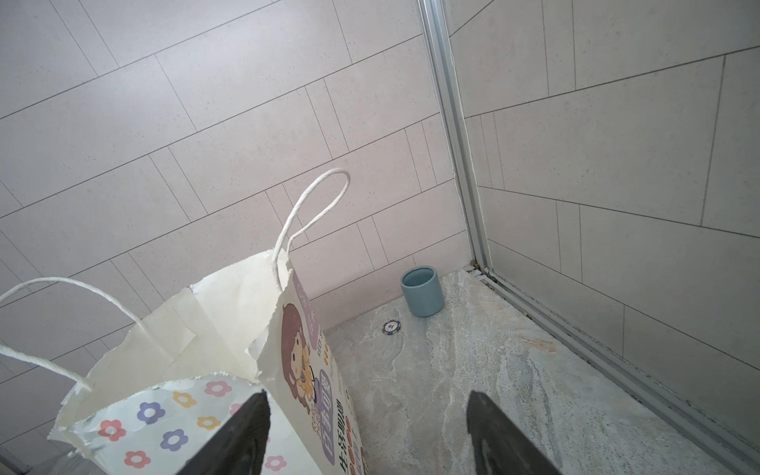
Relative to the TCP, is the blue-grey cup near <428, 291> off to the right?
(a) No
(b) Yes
(b) Yes
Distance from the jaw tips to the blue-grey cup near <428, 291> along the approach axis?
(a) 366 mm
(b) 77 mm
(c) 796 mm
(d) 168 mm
(a) 366 mm
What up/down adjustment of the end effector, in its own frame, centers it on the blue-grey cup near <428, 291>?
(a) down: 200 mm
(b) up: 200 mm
(a) down: 200 mm
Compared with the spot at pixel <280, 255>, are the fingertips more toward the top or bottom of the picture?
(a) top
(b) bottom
(b) bottom
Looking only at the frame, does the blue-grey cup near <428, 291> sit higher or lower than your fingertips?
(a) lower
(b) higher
(b) higher
